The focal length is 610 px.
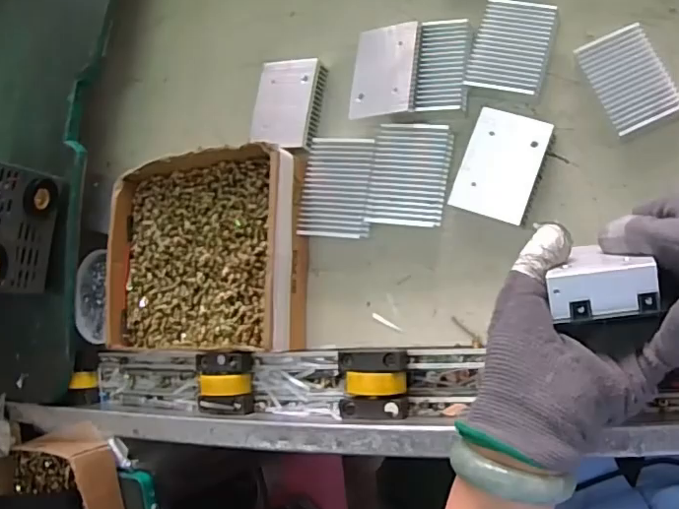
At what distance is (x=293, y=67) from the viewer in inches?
22.15

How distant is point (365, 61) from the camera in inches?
20.37

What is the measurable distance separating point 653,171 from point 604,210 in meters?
0.052

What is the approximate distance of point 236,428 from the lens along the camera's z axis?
478mm

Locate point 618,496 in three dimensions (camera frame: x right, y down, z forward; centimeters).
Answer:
(20.9, 19.1, 40.6)

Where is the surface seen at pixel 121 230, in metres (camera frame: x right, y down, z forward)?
(-0.236, -0.029, 0.613)

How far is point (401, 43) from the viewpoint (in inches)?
19.76

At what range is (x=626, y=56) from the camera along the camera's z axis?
0.429m

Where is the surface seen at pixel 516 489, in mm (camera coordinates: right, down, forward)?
(84, 118, 276)

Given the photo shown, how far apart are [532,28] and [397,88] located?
12.2cm

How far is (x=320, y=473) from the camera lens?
2.863 feet

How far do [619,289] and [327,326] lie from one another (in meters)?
0.298

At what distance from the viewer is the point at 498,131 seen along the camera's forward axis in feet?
1.526

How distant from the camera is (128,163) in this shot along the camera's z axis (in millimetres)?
694

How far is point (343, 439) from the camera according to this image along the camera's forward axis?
43.3 cm

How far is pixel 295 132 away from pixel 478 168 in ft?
0.584
